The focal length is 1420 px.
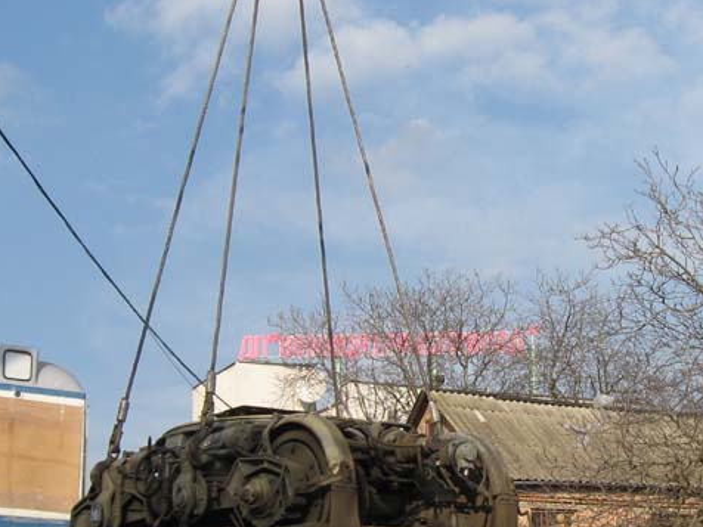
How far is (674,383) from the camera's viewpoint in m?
21.3

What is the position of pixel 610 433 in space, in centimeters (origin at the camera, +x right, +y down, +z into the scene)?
(408, 267, 2199)

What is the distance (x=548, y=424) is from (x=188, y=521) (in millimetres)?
27348

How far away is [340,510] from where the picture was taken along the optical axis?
22.4ft

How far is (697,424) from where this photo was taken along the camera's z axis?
2024 cm

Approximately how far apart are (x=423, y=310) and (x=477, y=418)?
66.0 ft

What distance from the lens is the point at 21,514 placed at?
40.5ft

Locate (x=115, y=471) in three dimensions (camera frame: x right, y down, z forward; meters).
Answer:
(-1.34, 1.19, 8.21)

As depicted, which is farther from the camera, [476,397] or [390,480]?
[476,397]

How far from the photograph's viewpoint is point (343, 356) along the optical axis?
5249cm

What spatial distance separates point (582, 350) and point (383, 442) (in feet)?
147

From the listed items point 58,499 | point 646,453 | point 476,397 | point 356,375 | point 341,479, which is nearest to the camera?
point 341,479

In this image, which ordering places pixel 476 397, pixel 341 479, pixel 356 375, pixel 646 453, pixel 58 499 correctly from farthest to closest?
pixel 356 375, pixel 476 397, pixel 646 453, pixel 58 499, pixel 341 479

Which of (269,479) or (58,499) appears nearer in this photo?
(269,479)

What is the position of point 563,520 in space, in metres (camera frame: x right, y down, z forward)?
(3.30, 4.02, 21.79)

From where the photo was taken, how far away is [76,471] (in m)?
12.8

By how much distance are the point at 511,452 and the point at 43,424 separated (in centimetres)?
1992

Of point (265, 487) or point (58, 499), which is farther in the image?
point (58, 499)

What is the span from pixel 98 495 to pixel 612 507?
1426 cm

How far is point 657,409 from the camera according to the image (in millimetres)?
21020

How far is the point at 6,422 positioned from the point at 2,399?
21 centimetres

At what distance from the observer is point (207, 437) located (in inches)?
298

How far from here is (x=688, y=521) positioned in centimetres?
1999
